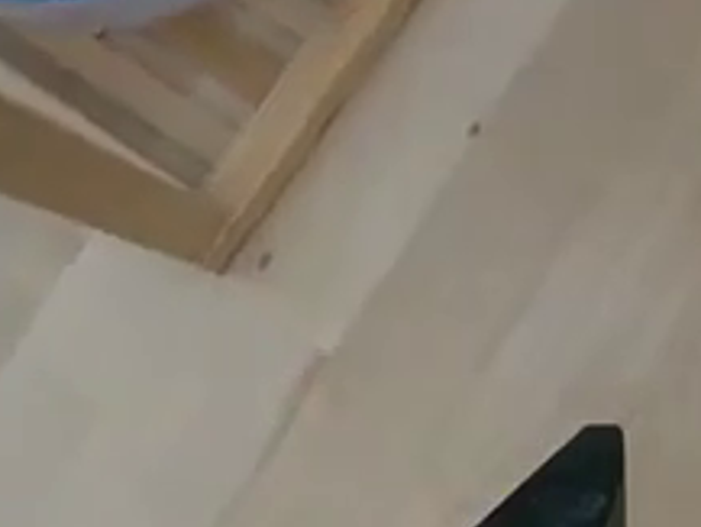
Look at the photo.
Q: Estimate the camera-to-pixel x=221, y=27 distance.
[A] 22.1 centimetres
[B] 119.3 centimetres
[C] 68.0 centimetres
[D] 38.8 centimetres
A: D
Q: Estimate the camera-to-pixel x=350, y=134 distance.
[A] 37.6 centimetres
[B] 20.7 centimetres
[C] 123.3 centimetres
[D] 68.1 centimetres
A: A
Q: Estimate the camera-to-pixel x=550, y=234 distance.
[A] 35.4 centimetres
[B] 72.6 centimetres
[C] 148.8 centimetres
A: A
